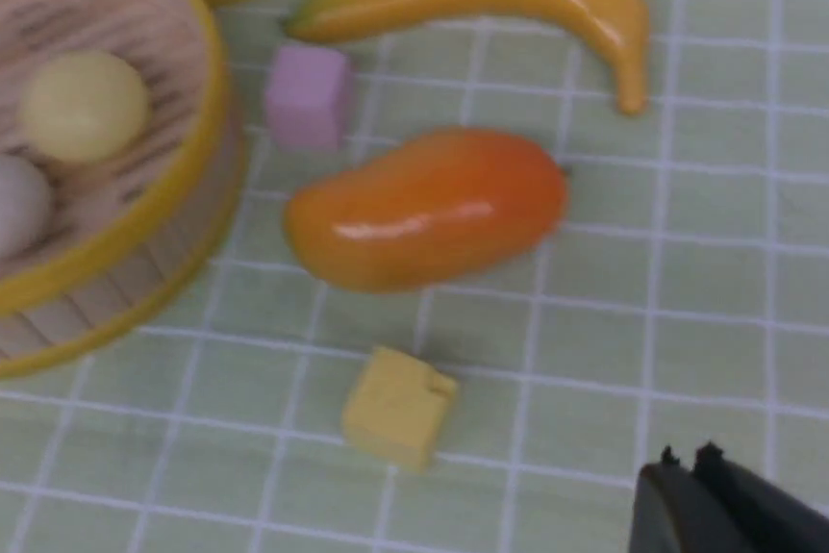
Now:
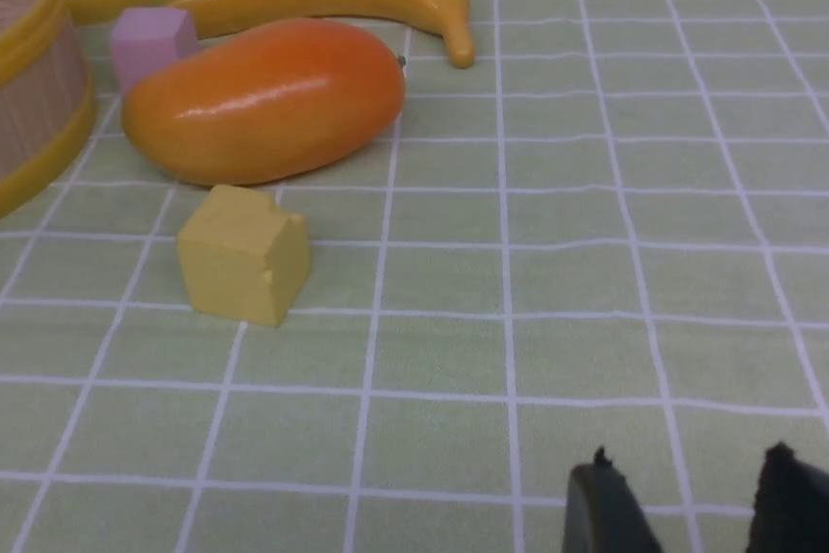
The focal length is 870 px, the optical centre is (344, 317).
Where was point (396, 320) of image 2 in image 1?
[533, 478]
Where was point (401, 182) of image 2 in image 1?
[550, 289]
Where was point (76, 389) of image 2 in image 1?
[248, 530]
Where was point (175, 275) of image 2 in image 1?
[329, 399]
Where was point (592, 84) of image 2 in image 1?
[763, 154]
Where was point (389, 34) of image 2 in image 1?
[551, 48]
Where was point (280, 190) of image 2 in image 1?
[429, 292]
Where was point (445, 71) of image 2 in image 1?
[610, 117]
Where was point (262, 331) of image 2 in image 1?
[410, 480]
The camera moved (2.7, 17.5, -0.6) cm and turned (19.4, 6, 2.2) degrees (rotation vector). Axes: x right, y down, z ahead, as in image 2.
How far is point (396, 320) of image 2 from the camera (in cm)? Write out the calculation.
Match in image 1: (533, 478)
Lens distortion: small
Corrected for the turn = (533, 478) rotated by (-19.4, -6, -2.2) degrees = (470, 803)
Parallax in y = 803 - 320 = 483 px
Pixels from centre = 803 - 317 = 486 px
Depth = (focal length · move down - pixels from centre · move ahead) / parallax = (870 · 17.5 - 486 · (-0.6)) / 483 = (15225 - (-291.6)) / 483 = 15516.6 / 483 = 32.1 cm
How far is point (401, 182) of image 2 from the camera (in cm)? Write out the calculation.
Match in image 1: (550, 289)
Lens distortion: small
Corrected for the turn = (550, 289) rotated by (-19.4, -6, -2.2) degrees = (467, 583)
Parallax in y = 583 - 182 = 401 px
Pixels from centre = 583 - 317 = 266 px
Depth = (focal length · move down - pixels from centre · move ahead) / parallax = (870 · 17.5 - 266 · (-0.6)) / 401 = (15225 - (-159.6)) / 401 = 15384.6 / 401 = 38.4 cm
